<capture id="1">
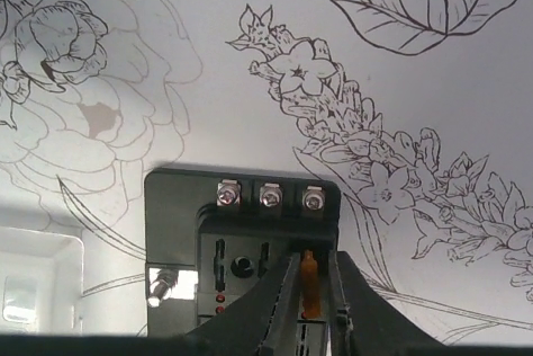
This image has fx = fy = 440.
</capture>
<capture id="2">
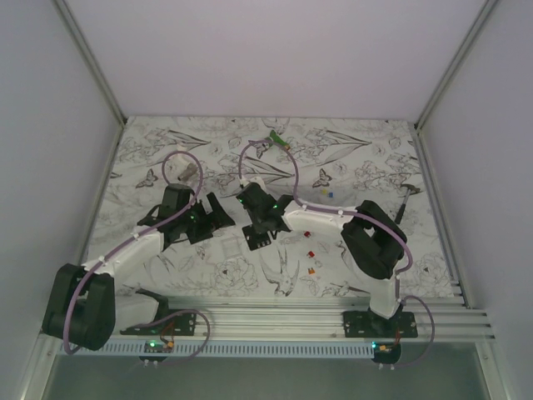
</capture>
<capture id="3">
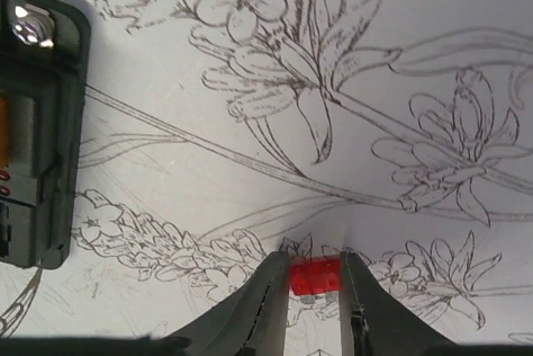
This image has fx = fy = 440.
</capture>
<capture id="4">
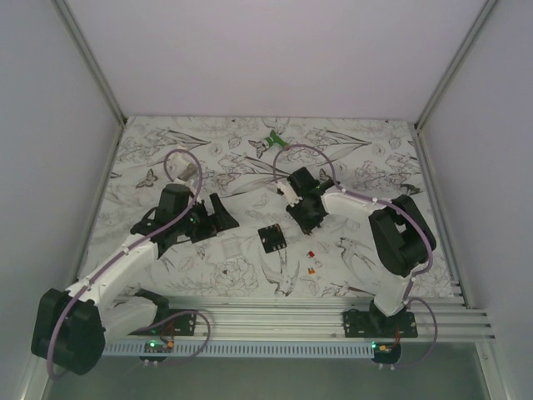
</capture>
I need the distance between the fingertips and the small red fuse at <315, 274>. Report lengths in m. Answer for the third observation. 0.007 m
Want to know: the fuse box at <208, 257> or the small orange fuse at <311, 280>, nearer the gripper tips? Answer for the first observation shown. the small orange fuse
